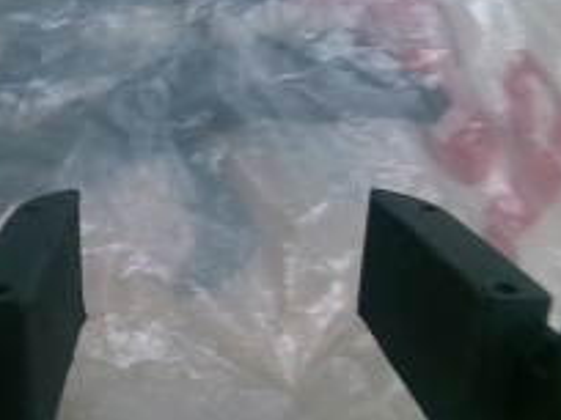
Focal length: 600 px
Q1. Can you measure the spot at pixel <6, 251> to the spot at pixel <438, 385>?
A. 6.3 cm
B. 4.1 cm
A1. A

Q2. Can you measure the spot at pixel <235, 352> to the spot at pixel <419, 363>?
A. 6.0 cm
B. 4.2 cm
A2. A

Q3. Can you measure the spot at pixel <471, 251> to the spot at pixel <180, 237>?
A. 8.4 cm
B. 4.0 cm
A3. A

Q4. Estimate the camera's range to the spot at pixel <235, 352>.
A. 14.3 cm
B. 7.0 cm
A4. A

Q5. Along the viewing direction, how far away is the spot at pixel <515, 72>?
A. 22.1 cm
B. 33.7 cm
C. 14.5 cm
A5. A

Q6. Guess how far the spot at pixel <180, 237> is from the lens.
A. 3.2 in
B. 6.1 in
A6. B

